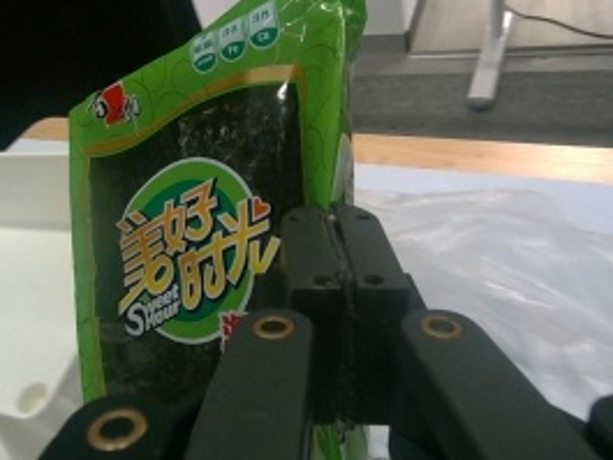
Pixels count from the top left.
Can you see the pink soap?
nope
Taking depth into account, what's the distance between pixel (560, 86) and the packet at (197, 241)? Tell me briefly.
151.9 cm or so.
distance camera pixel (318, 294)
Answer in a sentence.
I'd estimate 7.8 cm.
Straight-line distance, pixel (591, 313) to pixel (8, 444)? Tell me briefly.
Approximately 31.7 cm.
